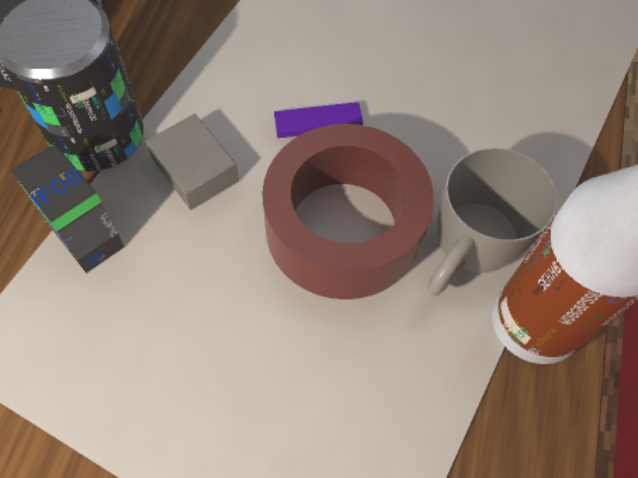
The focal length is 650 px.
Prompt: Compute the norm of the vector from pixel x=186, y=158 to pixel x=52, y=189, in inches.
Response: Approx. 4.1 inches

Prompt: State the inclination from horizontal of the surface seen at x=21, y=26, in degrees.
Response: Approx. 0 degrees

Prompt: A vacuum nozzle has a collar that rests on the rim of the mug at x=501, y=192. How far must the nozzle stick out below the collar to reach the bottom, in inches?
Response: Approx. 2.3 inches

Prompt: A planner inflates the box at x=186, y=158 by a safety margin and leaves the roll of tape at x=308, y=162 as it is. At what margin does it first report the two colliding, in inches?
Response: Approx. 1.2 inches

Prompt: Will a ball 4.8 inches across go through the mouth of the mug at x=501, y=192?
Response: No

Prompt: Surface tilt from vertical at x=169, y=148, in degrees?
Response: Approx. 90 degrees

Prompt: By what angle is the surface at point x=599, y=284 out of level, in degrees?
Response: Approx. 90 degrees

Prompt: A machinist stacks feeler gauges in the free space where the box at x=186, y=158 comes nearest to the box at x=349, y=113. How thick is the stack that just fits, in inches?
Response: Approx. 1.8 inches

